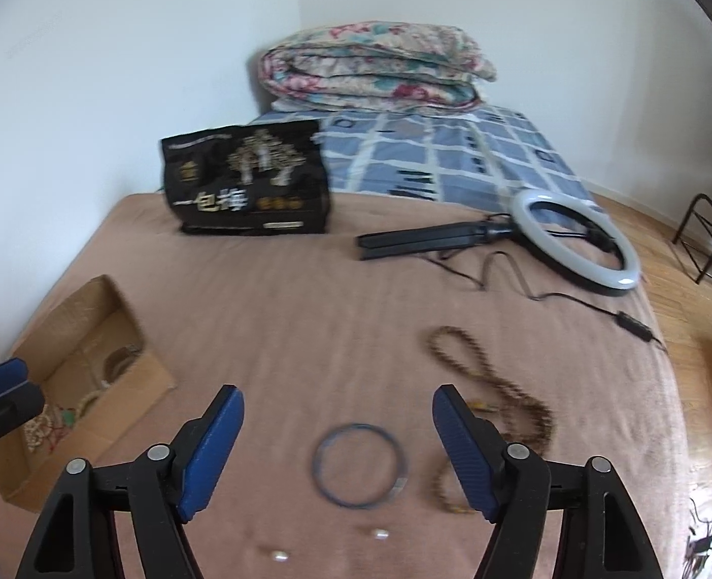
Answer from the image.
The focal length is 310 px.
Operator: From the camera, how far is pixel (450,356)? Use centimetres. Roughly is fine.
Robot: About 28 centimetres.
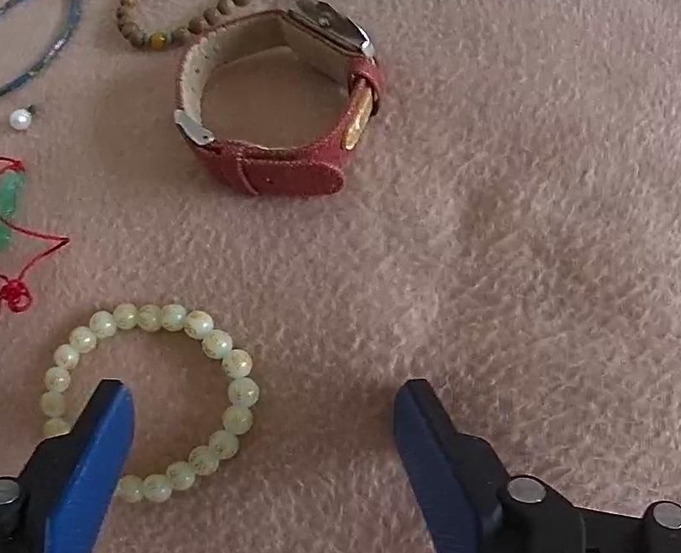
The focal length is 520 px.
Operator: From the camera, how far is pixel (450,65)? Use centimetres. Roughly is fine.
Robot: About 15 centimetres.
